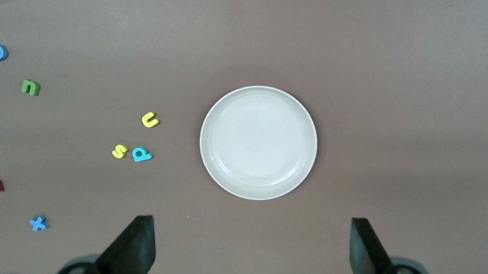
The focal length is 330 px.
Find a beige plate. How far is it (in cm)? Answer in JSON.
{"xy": [257, 143], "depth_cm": 57.9}
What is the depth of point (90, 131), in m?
0.591
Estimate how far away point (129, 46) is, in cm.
57.1
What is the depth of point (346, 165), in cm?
58.4
